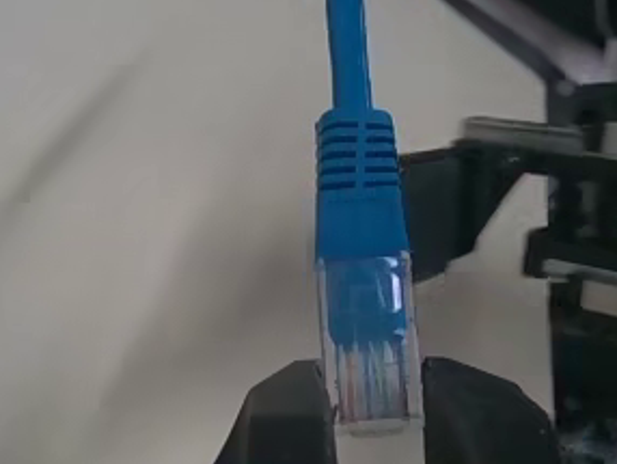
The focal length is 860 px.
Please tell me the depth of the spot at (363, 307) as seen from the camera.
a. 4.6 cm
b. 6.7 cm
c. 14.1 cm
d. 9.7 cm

d

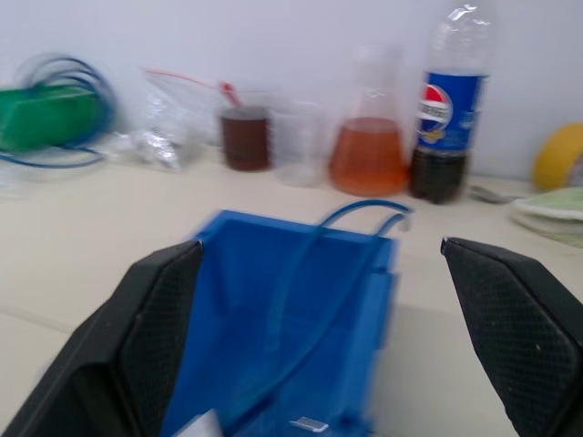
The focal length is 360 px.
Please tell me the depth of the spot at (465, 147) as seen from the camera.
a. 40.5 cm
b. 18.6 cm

a

